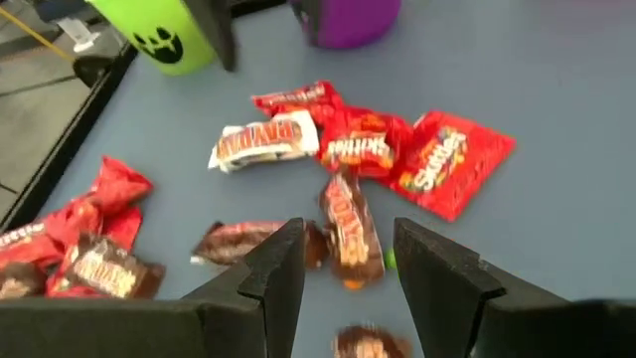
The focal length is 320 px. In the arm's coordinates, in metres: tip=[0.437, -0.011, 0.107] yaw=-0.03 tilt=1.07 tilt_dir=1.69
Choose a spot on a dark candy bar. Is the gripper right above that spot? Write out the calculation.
Dark candy bar: pixel (350, 234)
Going straight down, the gripper lands at: (386, 328)
Error right in the picture ~ -0.012 m
Error up in the picture ~ 0.045 m
Picture right, in the arm's axes = (cos(yaw), sin(yaw)) = (cos(-0.03), sin(-0.03)) = (1.000, -0.030)
Picture up, in the arm's axes = (-sin(yaw), cos(yaw)) = (0.030, 1.000)
Move = error right * picture right + error up * picture up = -0.012 * (1.000, -0.030) + 0.045 * (0.030, 1.000) = (-0.011, 0.045) m
New position = tip + move = (0.437, -0.011) + (-0.011, 0.045) = (0.426, 0.034) m
Length of the move = sqrt((-0.011)**2 + 0.045**2) = 0.046 m
Lined up (within 0.02 m)? 0.046 >= 0.02, so no
